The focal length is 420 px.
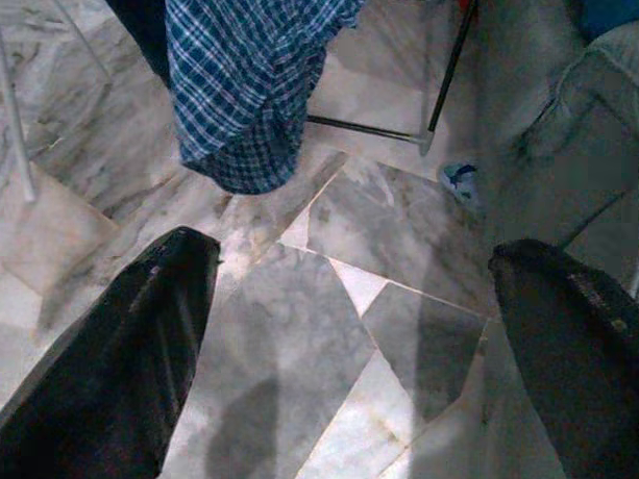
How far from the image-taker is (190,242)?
87mm

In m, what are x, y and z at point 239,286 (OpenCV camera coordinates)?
(-0.163, 0.096, 0.866)

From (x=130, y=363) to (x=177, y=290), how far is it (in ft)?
0.060

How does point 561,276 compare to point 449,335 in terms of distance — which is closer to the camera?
point 561,276

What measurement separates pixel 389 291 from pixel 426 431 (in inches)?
10.68

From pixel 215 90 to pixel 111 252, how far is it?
2.133 ft

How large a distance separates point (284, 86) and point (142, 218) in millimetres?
619

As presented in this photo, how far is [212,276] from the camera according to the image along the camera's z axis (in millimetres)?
99

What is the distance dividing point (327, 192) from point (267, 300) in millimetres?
300

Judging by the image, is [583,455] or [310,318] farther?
[310,318]

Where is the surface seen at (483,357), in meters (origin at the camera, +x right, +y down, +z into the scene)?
(0.320, 0.231, 0.824)

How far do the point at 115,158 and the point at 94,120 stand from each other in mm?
141

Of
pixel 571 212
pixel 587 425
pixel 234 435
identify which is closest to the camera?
pixel 587 425

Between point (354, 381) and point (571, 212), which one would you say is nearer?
point (571, 212)

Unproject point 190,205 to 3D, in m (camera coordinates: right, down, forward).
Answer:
(-0.290, -0.077, 0.951)

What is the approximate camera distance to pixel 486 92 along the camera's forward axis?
0.842 meters

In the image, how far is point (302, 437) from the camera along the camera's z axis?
2.441 ft

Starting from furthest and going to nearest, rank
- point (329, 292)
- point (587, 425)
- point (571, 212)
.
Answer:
point (329, 292)
point (571, 212)
point (587, 425)

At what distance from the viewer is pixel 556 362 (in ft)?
0.249

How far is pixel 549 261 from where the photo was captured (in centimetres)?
8.0

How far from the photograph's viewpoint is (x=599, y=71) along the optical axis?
510mm

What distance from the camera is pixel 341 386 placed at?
2.578 feet

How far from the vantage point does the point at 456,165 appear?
1019 mm
